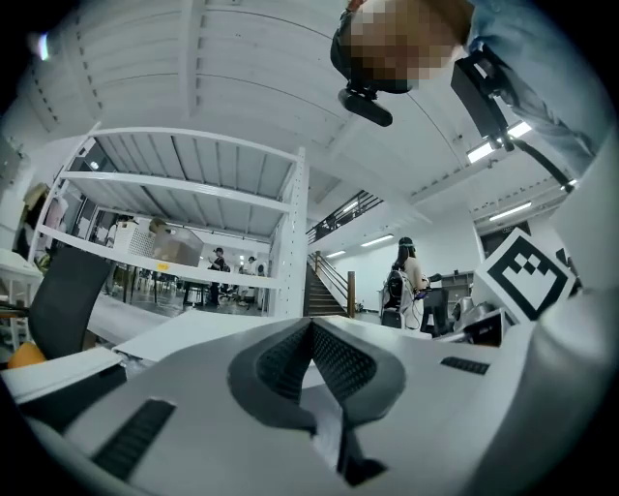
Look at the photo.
**Question:** What's the range from the camera to pixel 288,123? Tell me briefly.
**Answer:** I'd estimate 151 cm.

**Question:** Distance of pixel 330,161 from the lens? Tell me briefly.
**Answer:** Maybe 184 cm.

**Question:** Need depth of pixel 427,246 from the camera. Tell me briefly.
**Answer:** I'd say 315 cm.

**Question:** What is the direct line distance between pixel 288,123 and pixel 422,155? Tell me briefly.
**Answer:** Around 199 cm, point to point.

**Question:** Work out how far pixel 200,301 is from the camera's viewpoint. Tell me briefly.
**Answer:** I'd say 307 cm.

**Question:** What distance is pixel 315,117 from the camera at? Tell me briefly.
**Answer:** It's roughly 142 cm from the lens.

